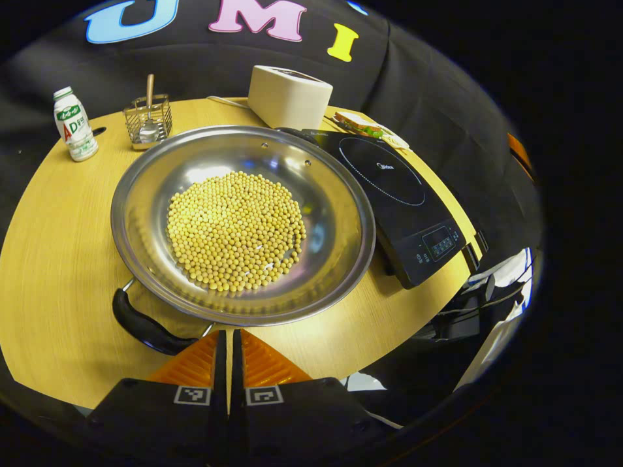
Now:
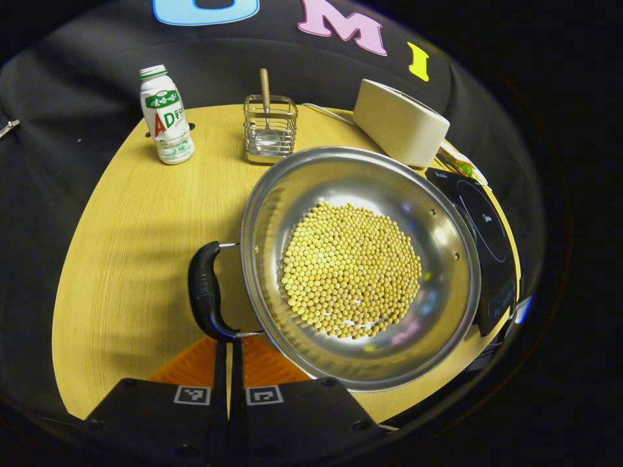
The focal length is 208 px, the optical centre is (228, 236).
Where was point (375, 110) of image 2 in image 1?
[260, 90]
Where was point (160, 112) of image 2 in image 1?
[66, 122]
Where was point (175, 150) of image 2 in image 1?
[80, 149]
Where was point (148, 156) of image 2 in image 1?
[65, 157]
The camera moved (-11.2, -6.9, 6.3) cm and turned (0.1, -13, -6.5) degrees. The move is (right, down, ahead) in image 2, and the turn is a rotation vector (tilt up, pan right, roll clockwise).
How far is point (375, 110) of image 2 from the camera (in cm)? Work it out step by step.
Same point in image 1: (260, 90)
Lens distortion: too large to triangulate
Estimated depth ≈ 28.1 cm
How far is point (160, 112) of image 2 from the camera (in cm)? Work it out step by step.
Same point in image 1: (66, 122)
Lens distortion: too large to triangulate
Estimated depth ≈ 23.4 cm
